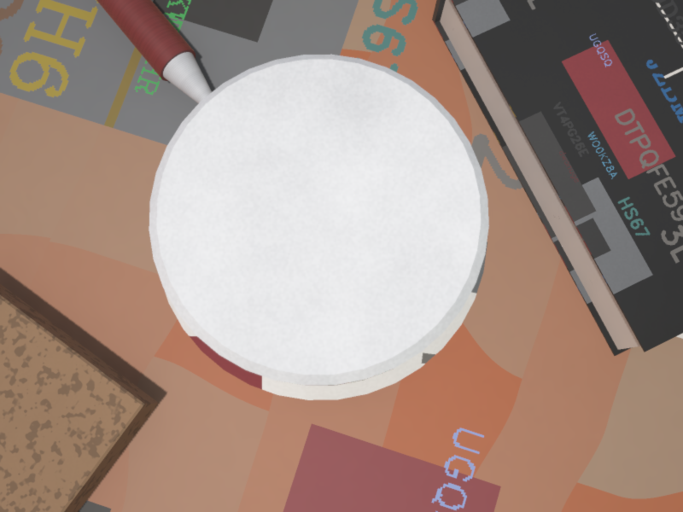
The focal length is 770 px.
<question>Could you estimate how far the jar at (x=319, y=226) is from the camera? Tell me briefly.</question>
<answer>Close to 15.4 cm.</answer>
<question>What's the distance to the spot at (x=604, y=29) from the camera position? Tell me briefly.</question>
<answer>About 26.4 cm.</answer>
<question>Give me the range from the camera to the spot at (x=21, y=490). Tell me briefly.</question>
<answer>Looks like 24.5 cm.</answer>
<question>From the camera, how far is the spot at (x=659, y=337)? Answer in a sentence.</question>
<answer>That's 24.6 cm.</answer>
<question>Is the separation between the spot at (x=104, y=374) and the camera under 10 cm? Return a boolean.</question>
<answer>False</answer>
